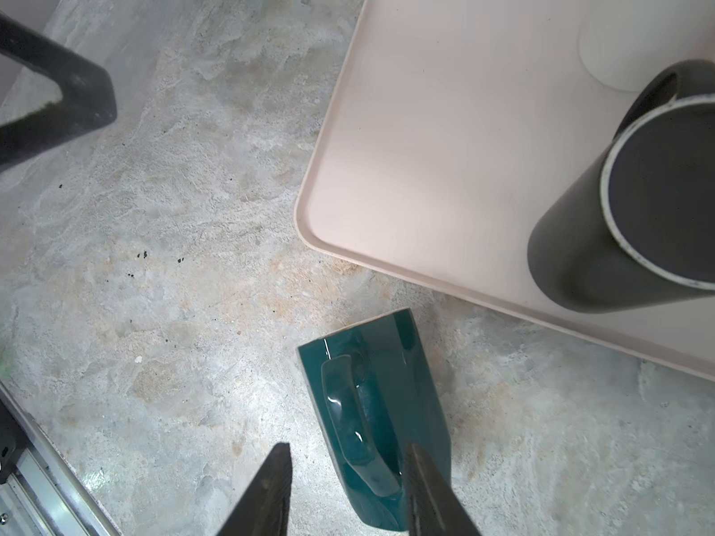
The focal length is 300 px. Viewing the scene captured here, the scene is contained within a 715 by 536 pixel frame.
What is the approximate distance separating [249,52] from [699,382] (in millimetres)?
483

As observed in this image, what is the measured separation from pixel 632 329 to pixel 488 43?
0.248m

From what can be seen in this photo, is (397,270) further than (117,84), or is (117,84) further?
(117,84)

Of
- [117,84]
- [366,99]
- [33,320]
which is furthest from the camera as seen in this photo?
[117,84]

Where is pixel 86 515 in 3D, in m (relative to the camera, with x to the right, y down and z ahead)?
(-0.275, 0.233, 0.280)

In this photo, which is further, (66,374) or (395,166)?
(66,374)

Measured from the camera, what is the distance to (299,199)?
11.22 inches

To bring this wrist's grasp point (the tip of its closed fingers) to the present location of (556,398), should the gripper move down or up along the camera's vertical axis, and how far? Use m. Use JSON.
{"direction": "down", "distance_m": 0.033}

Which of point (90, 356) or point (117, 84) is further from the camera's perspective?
point (117, 84)

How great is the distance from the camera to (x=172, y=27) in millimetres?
390

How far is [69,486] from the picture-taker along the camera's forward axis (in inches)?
11.47

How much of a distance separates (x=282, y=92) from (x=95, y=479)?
42.3 cm

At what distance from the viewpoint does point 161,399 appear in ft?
0.945

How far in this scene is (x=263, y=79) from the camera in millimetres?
338

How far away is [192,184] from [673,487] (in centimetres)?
46.6

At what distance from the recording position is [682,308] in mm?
210

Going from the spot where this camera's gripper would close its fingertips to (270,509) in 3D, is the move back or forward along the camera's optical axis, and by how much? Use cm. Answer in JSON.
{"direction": "back", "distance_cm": 2.7}

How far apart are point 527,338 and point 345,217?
17.6 cm

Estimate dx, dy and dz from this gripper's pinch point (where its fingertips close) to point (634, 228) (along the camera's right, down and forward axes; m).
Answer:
(0.127, -0.072, 0.048)

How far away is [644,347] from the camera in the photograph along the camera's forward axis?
0.211m

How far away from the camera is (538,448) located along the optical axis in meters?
0.213

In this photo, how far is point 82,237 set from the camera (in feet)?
1.168

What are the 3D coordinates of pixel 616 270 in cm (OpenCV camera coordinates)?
(12.4, 0.1, 14.9)

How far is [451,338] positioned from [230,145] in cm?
29.3

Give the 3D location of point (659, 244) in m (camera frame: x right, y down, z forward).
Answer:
(0.131, -0.009, 0.136)

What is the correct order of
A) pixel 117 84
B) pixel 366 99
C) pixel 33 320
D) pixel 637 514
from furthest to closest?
1. pixel 117 84
2. pixel 33 320
3. pixel 366 99
4. pixel 637 514

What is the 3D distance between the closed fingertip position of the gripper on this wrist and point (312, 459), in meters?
0.183
